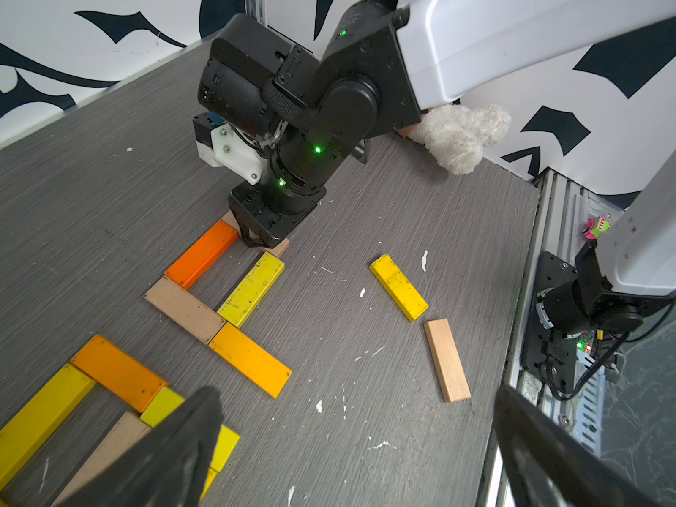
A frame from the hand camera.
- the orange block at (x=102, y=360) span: 8.6 cm.
